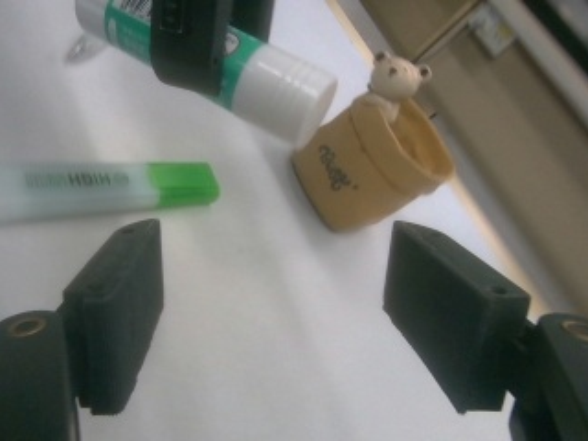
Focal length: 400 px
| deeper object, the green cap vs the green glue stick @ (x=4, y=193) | the green cap |
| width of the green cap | 0.9in |
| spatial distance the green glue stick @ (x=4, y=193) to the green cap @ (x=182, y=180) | 3.3in |
